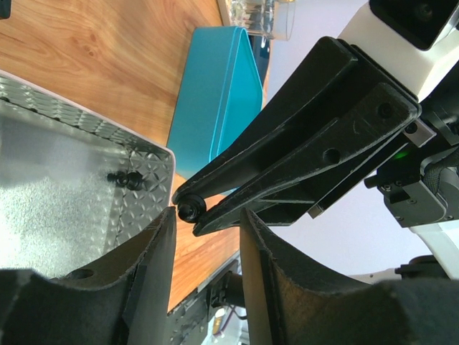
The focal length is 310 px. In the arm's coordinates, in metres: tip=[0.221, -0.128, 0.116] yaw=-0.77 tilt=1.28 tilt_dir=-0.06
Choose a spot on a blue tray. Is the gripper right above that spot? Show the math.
Blue tray: at (218, 108)
Where the gripper would land: (37, 187)
Error right in the picture ≈ 0.195 m
Error up in the picture ≈ 0.048 m
Picture right, in the arm's axes = (cos(yaw), sin(yaw)) = (cos(-0.77), sin(-0.77)) = (0.718, -0.696)
Picture up, in the arm's axes = (-sin(yaw), cos(yaw)) = (0.696, 0.718)
Move = error right × picture right + error up × picture up = 0.195 × (0.718, -0.696) + 0.048 × (0.696, 0.718) = (0.173, -0.101) m
New position = tip + move = (0.221, -0.128) + (0.173, -0.101) = (0.394, -0.229) m
Length of the move = √(0.173² + (-0.101)²) = 0.200 m
Lined up (within 0.02 m)? 0.200 ≥ 0.02, so no
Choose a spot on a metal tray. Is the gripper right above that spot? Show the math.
Metal tray: at (15, 200)
Where the gripper would land: (37, 187)
Error right in the picture ≈ -0.015 m
Error up in the picture ≈ -0.005 m
Picture right, in the arm's axes = (cos(yaw), sin(yaw)) = (cos(-0.77), sin(-0.77)) = (0.718, -0.696)
Picture up, in the arm's axes = (-sin(yaw), cos(yaw)) = (0.696, 0.718)
Move = error right × picture right + error up × picture up = -0.015 × (0.718, -0.696) + (-0.005) × (0.696, 0.718) = (-0.014, 0.007) m
New position = tip + move = (0.221, -0.128) + (-0.014, 0.007) = (0.207, -0.121) m
Length of the move = √((-0.014)² + 0.007²) = 0.016 m
Lined up (within 0.02 m)? 0.016 < 0.02, so yes
